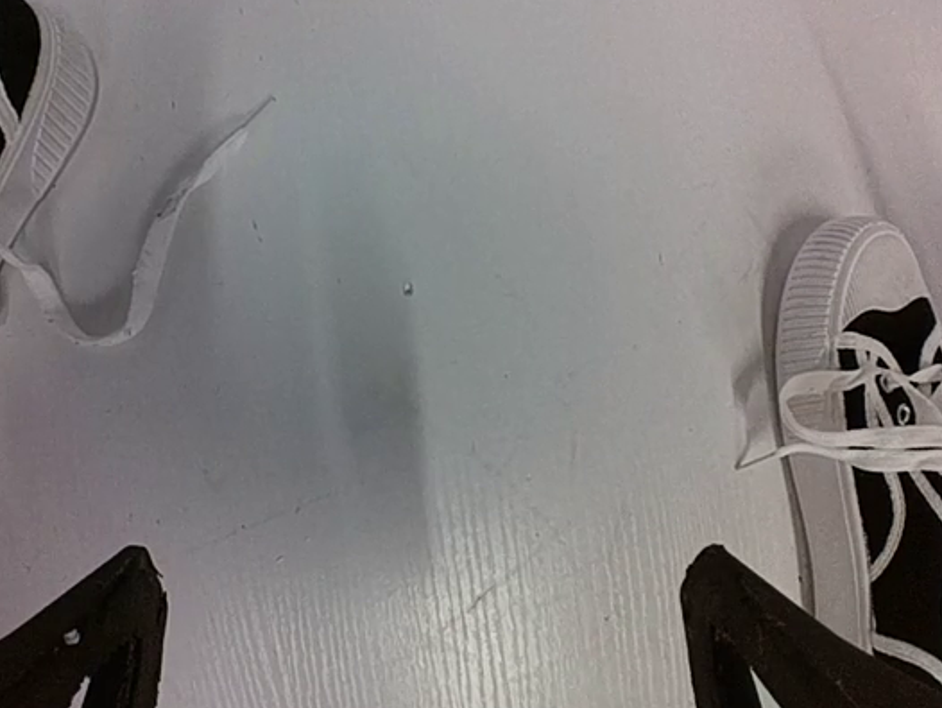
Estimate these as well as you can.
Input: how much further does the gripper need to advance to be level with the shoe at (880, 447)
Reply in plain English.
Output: Along the tool axis, the shoe at (880, 447) sits beyond the tool tip by 8.7 cm.
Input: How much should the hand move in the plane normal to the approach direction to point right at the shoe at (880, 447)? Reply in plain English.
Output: In the gripper frame, pointing the fingers straight at the shoe at (880, 447) calls for a shift of 18.6 cm right and 6.2 cm down.
